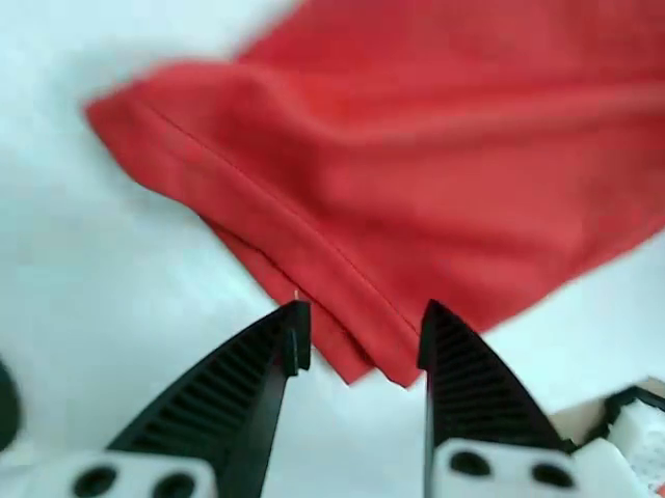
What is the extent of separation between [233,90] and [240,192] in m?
0.033

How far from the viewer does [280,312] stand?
124mm

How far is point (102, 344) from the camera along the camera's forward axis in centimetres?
18.1

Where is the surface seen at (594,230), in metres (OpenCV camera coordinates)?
(0.101, -0.007, 0.181)

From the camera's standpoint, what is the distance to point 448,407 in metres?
0.089

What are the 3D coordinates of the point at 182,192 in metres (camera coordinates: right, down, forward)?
(-0.048, -0.018, 0.150)

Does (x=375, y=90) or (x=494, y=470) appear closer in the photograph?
(x=494, y=470)

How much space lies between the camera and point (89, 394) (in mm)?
193

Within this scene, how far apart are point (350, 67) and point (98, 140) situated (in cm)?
7.9

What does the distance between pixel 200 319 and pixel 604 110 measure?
0.526 feet

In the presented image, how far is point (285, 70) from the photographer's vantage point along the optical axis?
0.453 ft

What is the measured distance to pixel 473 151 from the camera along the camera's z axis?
158 millimetres

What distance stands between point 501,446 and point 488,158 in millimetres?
108

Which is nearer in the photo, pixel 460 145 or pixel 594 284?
pixel 460 145

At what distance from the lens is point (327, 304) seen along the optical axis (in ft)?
0.594

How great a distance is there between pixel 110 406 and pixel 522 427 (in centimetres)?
17.5

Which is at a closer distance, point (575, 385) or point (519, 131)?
point (519, 131)

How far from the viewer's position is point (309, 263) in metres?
0.171

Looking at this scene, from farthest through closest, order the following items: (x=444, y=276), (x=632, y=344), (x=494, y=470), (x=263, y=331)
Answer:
(x=632, y=344), (x=444, y=276), (x=263, y=331), (x=494, y=470)

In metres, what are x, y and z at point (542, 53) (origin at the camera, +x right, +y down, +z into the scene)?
(0.065, -0.061, 0.145)

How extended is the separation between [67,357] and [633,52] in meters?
0.225

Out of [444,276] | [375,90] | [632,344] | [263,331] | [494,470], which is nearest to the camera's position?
[494,470]

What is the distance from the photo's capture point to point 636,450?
0.237 metres
